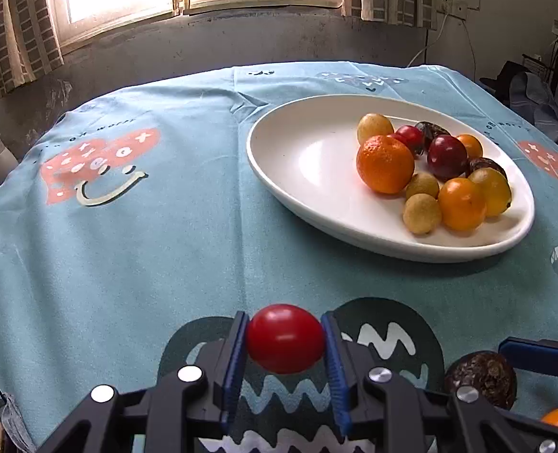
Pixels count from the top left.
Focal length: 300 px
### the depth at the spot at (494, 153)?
Close to 23.8 cm.

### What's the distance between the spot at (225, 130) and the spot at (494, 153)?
I'd say 28.8 cm.

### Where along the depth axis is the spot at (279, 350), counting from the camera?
The depth is 9.7 cm.

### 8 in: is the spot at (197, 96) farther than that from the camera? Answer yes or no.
yes

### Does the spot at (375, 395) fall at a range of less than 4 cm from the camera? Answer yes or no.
no

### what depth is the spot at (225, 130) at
Its depth is about 30.5 cm.

